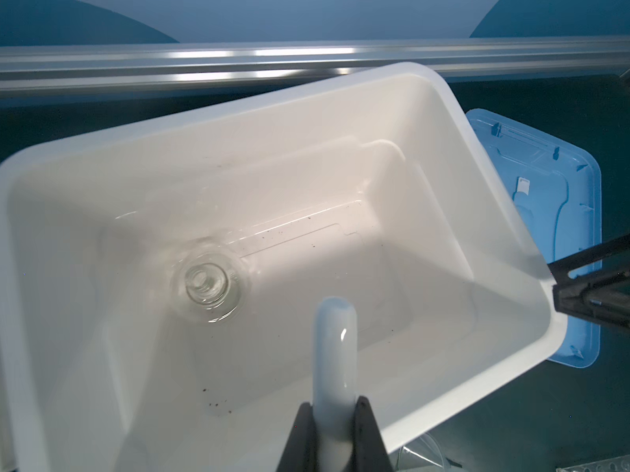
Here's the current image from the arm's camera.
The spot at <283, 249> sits 13.5 inches from the camera.
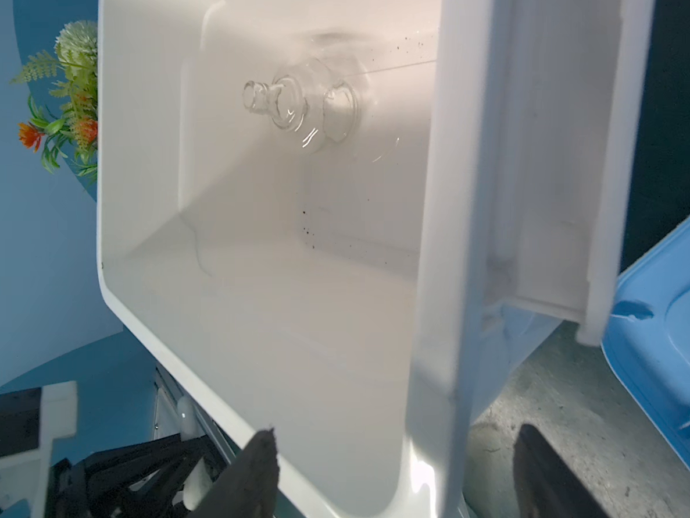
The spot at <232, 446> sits 22.7 inches from the camera.
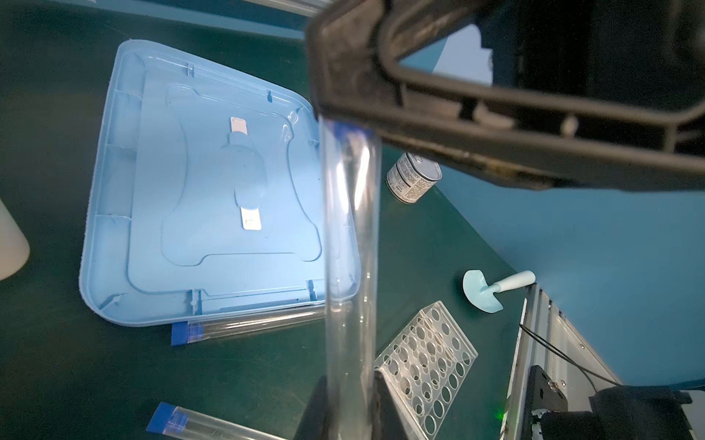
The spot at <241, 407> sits 7.6 inches from the camera.
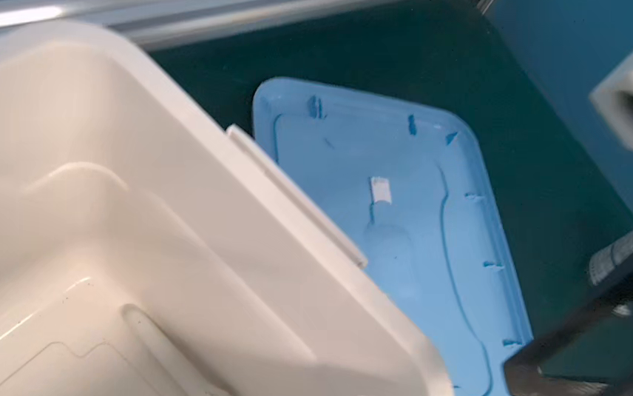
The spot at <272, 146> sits 17.7 inches from the camera.
